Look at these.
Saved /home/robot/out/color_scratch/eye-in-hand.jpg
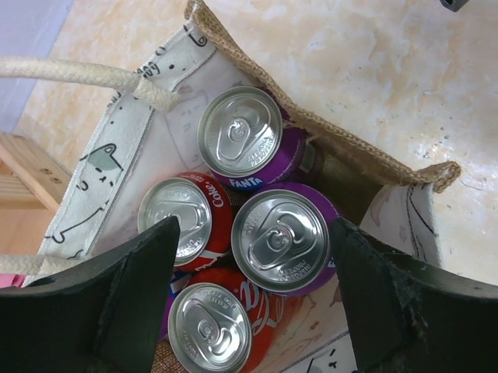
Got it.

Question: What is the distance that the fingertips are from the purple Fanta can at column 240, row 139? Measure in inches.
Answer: ~2.1 inches

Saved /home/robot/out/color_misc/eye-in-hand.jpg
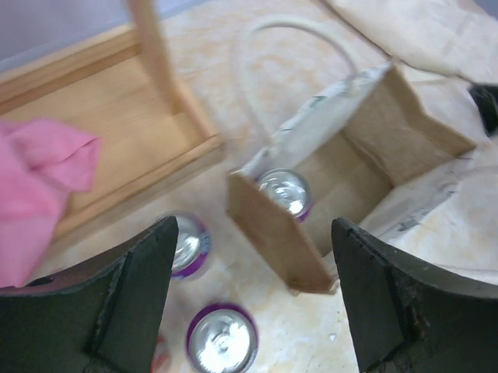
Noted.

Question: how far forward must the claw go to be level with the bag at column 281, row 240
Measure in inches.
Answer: ~2.8 inches

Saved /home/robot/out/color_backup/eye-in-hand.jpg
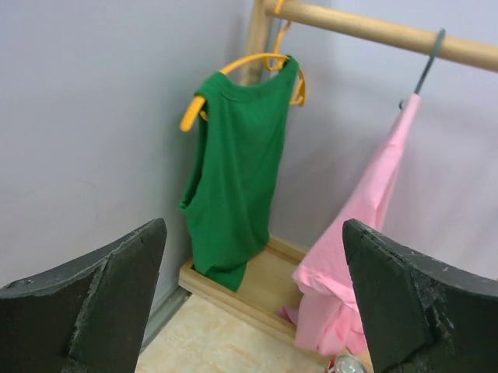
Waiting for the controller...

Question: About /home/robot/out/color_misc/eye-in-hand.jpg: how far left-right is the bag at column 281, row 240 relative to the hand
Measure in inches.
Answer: right: 1.1 inches

